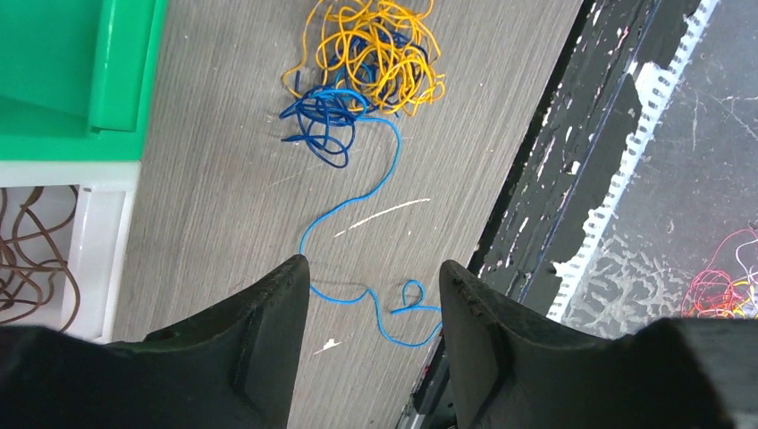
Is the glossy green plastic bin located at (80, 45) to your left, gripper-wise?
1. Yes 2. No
1. Yes
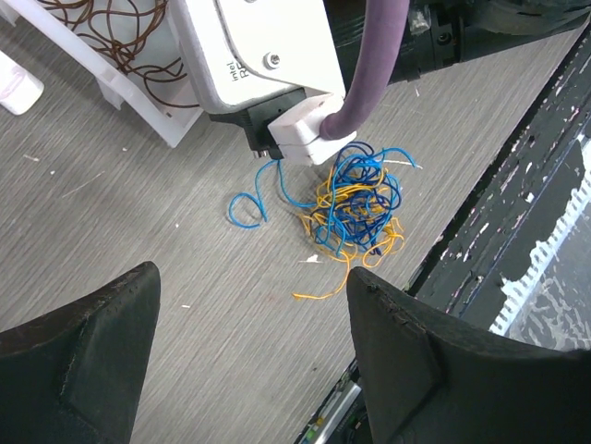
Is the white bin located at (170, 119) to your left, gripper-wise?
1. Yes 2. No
1. Yes
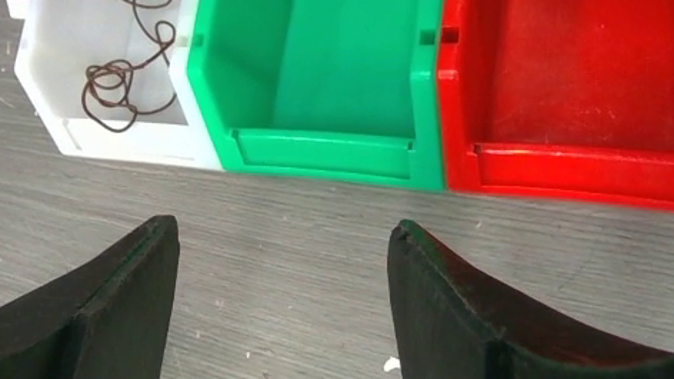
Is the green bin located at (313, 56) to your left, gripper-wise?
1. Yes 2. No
2. No
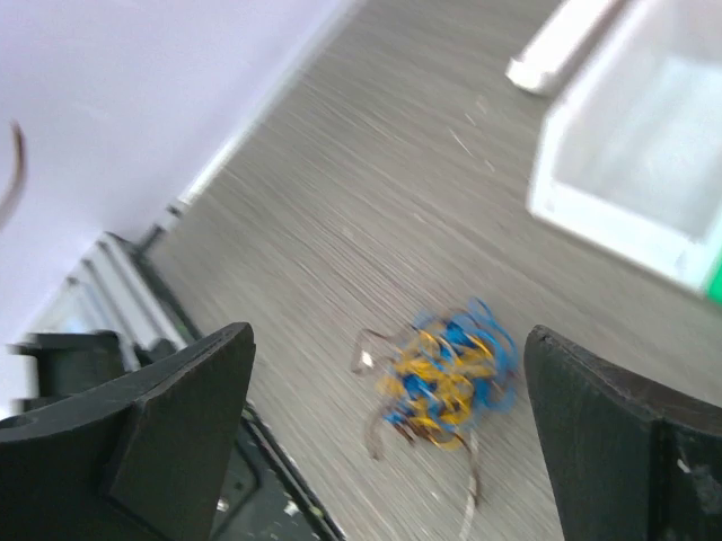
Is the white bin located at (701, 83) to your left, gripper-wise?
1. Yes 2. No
2. No
